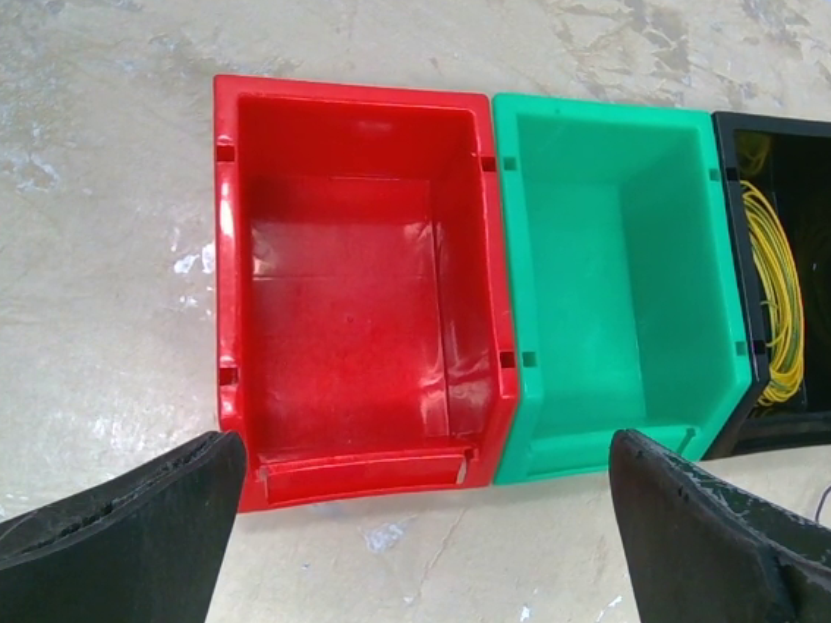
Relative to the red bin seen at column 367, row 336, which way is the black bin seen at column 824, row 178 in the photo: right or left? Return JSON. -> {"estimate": "right"}
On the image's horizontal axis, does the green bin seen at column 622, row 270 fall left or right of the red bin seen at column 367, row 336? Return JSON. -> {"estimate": "right"}
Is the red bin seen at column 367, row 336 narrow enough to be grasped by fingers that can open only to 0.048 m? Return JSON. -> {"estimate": false}
